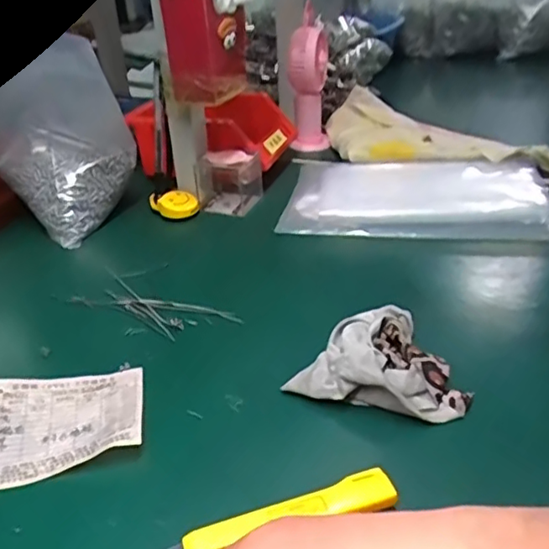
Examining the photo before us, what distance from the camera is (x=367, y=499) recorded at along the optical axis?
0.315 m

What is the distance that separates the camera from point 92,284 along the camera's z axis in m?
0.541

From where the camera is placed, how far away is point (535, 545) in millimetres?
199

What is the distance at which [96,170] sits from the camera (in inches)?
24.83

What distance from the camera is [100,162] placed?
63.3 cm

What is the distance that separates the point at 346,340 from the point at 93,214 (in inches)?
13.20

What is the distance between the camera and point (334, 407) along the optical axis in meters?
0.394

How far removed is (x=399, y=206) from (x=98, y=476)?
1.287 feet

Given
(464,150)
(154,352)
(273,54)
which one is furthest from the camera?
(273,54)

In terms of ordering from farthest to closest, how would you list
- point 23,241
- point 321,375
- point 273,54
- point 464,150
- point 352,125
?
1. point 273,54
2. point 352,125
3. point 464,150
4. point 23,241
5. point 321,375

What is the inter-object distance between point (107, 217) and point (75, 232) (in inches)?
1.67

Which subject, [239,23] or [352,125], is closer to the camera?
[239,23]

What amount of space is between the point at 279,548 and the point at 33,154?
541 millimetres

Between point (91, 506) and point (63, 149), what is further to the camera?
point (63, 149)

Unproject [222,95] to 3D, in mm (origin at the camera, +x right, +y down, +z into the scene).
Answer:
(-51, -174, 589)

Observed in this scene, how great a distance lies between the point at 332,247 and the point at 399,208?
0.080 meters

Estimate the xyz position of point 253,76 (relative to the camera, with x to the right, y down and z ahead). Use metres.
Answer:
(-0.034, -0.317, 0.973)

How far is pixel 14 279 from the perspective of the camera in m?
0.556

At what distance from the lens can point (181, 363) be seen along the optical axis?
43.9 cm

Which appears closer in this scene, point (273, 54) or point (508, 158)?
point (508, 158)

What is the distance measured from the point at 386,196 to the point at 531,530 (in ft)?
1.488

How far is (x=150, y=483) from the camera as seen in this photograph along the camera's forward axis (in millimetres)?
339

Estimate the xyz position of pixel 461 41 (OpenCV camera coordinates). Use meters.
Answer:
(0.427, -0.533, 1.413)
